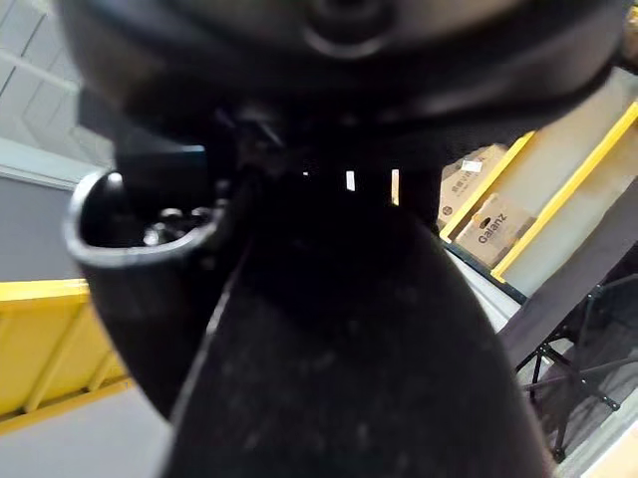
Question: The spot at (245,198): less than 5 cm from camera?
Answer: no

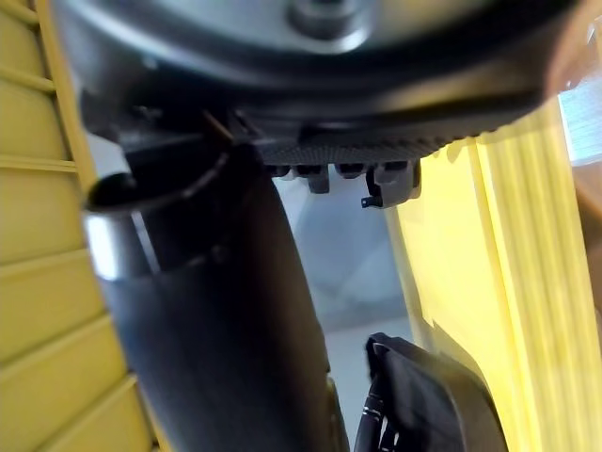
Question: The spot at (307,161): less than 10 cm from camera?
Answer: yes

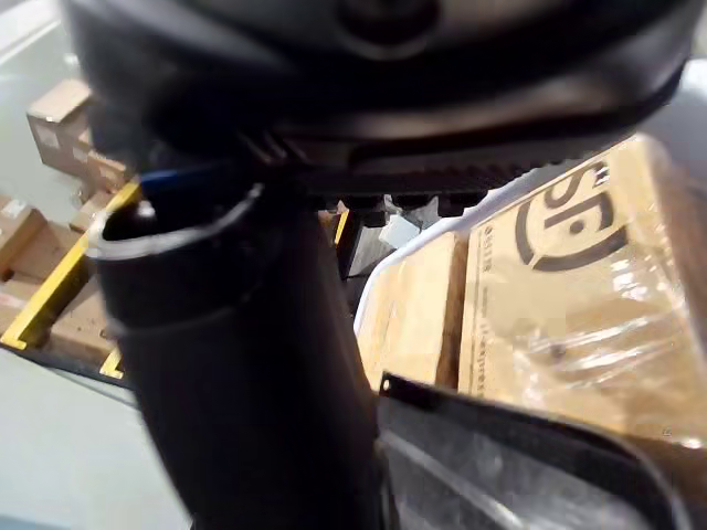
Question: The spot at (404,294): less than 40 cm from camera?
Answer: yes

